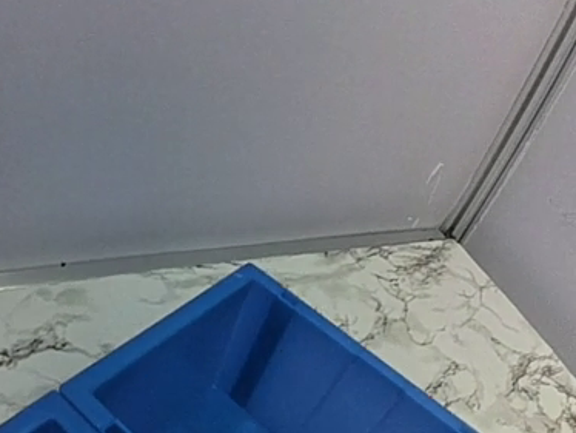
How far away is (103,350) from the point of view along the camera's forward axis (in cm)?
36.6

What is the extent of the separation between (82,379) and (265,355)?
0.140 meters

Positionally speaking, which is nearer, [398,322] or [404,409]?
[404,409]

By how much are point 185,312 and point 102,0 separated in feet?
0.702

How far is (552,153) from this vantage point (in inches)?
24.69

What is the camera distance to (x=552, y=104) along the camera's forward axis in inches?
24.38

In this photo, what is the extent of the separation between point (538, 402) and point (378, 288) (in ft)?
0.708

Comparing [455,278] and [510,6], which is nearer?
[510,6]

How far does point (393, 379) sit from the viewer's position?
0.286 metres

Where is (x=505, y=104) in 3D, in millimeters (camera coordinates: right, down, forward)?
(281, -150, 626)

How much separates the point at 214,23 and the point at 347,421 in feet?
0.969

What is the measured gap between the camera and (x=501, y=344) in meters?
0.545

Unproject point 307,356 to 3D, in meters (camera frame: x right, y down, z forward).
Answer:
(0.012, 0.086, 0.313)

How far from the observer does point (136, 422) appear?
28.2 centimetres

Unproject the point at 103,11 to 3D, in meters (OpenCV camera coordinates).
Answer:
(-0.121, -0.142, 0.321)

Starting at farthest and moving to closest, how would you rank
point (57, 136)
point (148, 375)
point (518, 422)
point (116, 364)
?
point (518, 422) → point (57, 136) → point (148, 375) → point (116, 364)

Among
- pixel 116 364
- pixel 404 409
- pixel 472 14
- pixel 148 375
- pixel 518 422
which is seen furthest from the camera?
pixel 472 14

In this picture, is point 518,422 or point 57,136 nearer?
point 57,136

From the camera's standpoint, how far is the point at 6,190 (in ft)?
1.190

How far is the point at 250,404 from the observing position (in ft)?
1.162

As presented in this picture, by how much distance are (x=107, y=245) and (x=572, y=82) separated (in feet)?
1.924

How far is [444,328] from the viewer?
530 millimetres

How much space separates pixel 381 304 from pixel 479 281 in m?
0.188
